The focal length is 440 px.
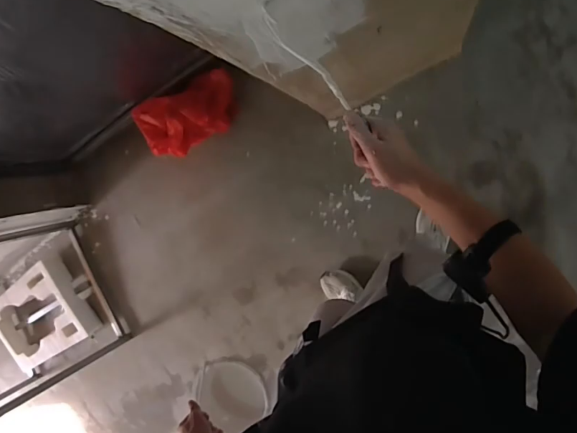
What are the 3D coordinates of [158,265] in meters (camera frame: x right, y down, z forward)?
(-0.522, 0.196, 1.713)

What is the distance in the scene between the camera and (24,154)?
1.367 metres

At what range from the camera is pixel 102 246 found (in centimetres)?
178.2

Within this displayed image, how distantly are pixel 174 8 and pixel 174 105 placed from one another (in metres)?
1.069

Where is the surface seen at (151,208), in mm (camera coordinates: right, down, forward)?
(-546, -37, 1708)

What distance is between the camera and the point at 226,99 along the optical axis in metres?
1.481

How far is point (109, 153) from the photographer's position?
1.701 metres

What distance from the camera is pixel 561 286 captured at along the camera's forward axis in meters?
0.397

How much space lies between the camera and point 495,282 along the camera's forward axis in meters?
0.443

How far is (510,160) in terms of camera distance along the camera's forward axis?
131.6cm

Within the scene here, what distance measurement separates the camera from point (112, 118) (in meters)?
1.534

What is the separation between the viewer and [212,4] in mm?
461

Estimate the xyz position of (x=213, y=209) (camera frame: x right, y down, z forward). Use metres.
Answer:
(-0.278, -0.028, 1.627)
